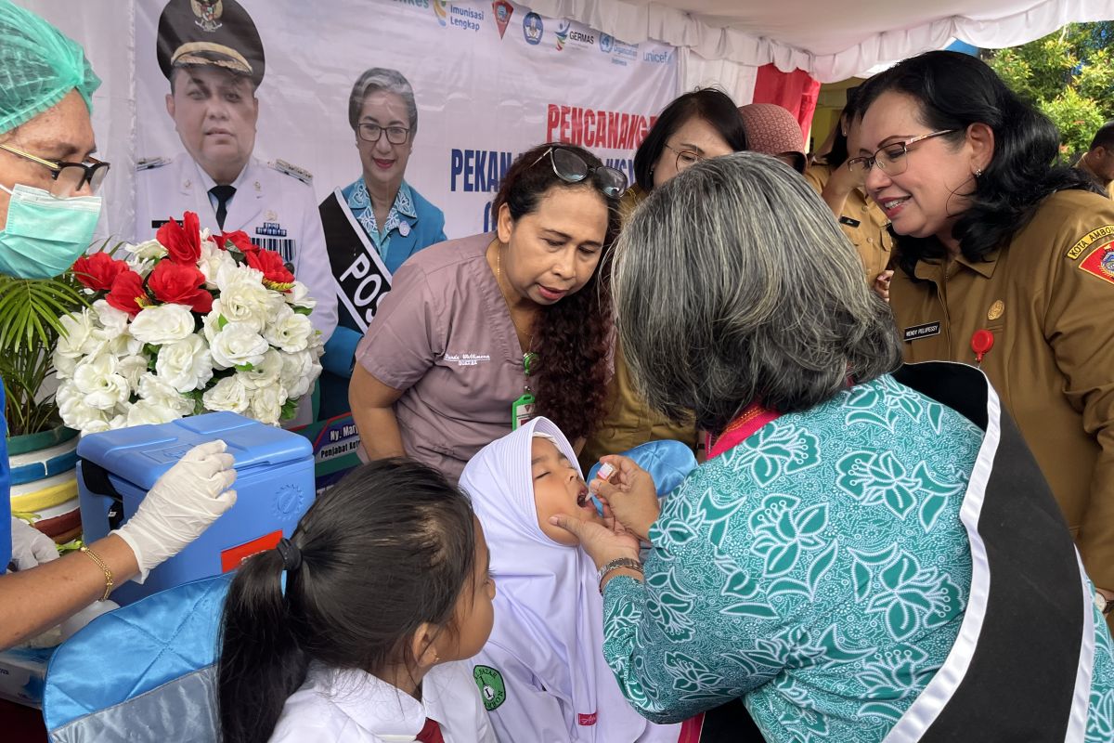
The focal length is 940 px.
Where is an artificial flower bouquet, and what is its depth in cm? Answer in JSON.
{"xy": [185, 332], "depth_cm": 150.6}
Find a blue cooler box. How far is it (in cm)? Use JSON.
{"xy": [230, 532], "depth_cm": 136.8}
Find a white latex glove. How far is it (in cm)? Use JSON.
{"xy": [180, 506], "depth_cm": 120.4}
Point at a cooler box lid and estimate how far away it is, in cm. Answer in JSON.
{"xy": [182, 436], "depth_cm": 139.1}
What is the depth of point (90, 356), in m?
1.489
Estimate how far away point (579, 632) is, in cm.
167.2
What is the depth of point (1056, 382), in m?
1.494
